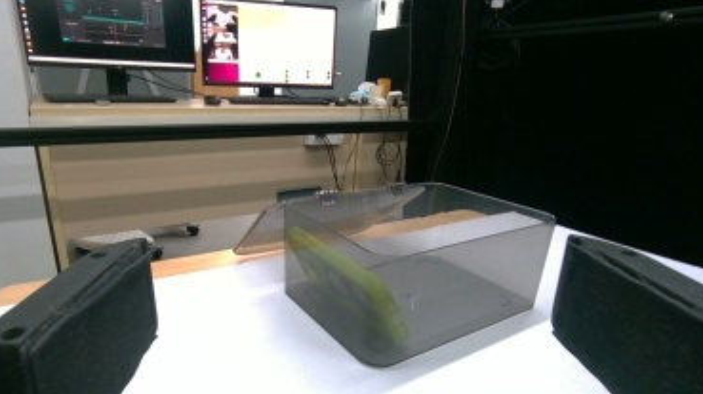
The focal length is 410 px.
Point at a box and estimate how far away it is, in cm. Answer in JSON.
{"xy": [414, 259], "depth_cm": 31.0}
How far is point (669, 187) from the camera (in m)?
1.151
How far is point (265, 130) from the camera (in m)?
1.254
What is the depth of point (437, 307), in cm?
34.1
